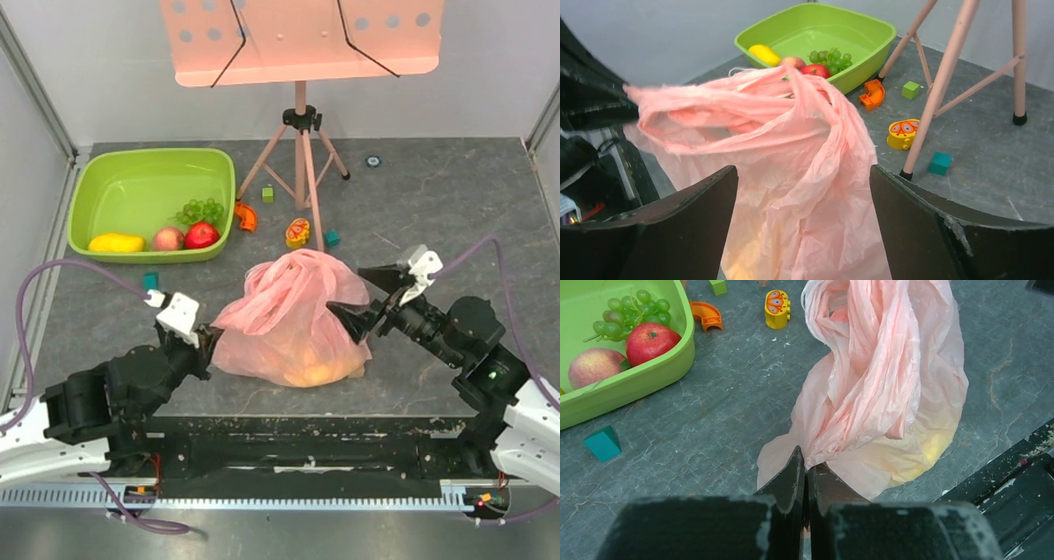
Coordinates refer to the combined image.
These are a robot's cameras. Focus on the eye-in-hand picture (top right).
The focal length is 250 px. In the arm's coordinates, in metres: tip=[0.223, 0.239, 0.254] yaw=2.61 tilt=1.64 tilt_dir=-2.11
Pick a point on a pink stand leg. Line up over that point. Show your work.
Pink stand leg: at (938, 87)
Going straight down, the gripper lands at: (817, 233)
Gap right in the picture ≈ 0.162 m
Gap up in the picture ≈ 0.180 m
Picture right, in the arm's axes = (cos(yaw), sin(yaw)) = (cos(2.61), sin(2.61)) = (-0.862, 0.507)
Picture up, in the arm's axes = (-sin(yaw), cos(yaw)) = (-0.507, -0.862)
Move = gap right × picture right + gap up × picture up = 0.162 × (-0.862, 0.507) + 0.180 × (-0.507, -0.862) = (-0.231, -0.073) m
New position = tip + move = (0.223, 0.239) + (-0.231, -0.073) = (-0.008, 0.166) m
Length of the move = √((-0.231)² + (-0.073)²) = 0.242 m
Lined up before moving (within 0.02 m)? 0.242 ≥ 0.02, so no
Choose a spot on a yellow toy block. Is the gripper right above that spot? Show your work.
Yellow toy block: at (902, 134)
Going straight down, the gripper lands at: (817, 233)
Gap right in the picture ≈ 0.143 m
Gap up in the picture ≈ 0.214 m
Picture right, in the arm's axes = (cos(yaw), sin(yaw)) = (cos(2.61), sin(2.61)) = (-0.862, 0.507)
Picture up, in the arm's axes = (-sin(yaw), cos(yaw)) = (-0.507, -0.862)
Move = gap right × picture right + gap up × picture up = 0.143 × (-0.862, 0.507) + 0.214 × (-0.507, -0.862) = (-0.232, -0.112) m
New position = tip + move = (0.223, 0.239) + (-0.232, -0.112) = (-0.009, 0.127) m
Length of the move = √((-0.232)² + (-0.112)²) = 0.258 m
Lined up (within 0.02 m)? 0.258 ≥ 0.02, so no
